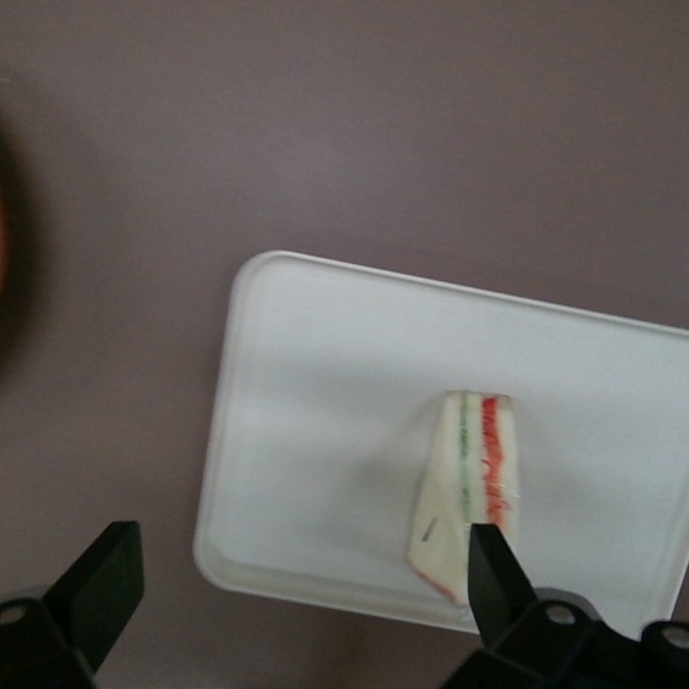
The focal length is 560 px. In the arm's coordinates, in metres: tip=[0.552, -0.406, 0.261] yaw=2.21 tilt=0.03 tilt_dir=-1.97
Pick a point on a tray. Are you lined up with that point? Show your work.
Tray: at (320, 372)
Where the gripper would land: (337, 374)
Offset right in the picture ≈ -0.012 m
Offset up in the picture ≈ 0.002 m
Picture right, in the arm's axes = (cos(yaw), sin(yaw)) = (cos(2.21), sin(2.21)) = (-0.597, 0.803)
Picture up, in the arm's axes = (-sin(yaw), cos(yaw)) = (-0.803, -0.597)
Move = offset right × picture right + offset up × picture up = -0.012 × (-0.597, 0.803) + 0.002 × (-0.803, -0.597) = (0.006, -0.011) m
Goal = tip + move = (0.552, -0.406) + (0.006, -0.011) = (0.558, -0.417) m
Length of the move = √(0.006² + (-0.011)²) = 0.013 m
Lined up (within 0.02 m)? 0.013 < 0.02, so yes
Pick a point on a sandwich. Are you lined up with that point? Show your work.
Sandwich: at (468, 483)
Where the gripper would land: (337, 374)
Offset right in the picture ≈ 0.089 m
Offset up in the picture ≈ -0.066 m
Picture right, in the arm's axes = (cos(yaw), sin(yaw)) = (cos(2.21), sin(2.21)) = (-0.597, 0.803)
Picture up, in the arm's axes = (-sin(yaw), cos(yaw)) = (-0.803, -0.597)
Move = offset right × picture right + offset up × picture up = 0.089 × (-0.597, 0.803) + (-0.066) × (-0.803, -0.597) = (0.000, 0.111) m
Goal = tip + move = (0.552, -0.406) + (0.000, 0.111) = (0.552, -0.295) m
Length of the move = √(0.000² + 0.111²) = 0.111 m
Lined up (within 0.02 m)? 0.111 ≥ 0.02, so no
